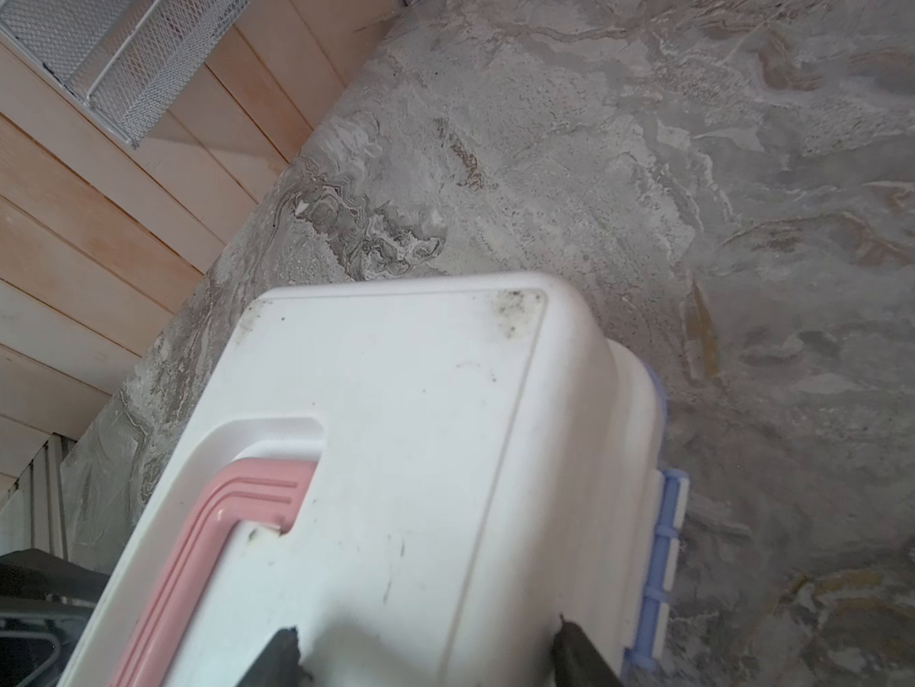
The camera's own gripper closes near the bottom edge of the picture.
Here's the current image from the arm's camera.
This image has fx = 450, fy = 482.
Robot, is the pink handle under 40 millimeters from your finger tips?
no
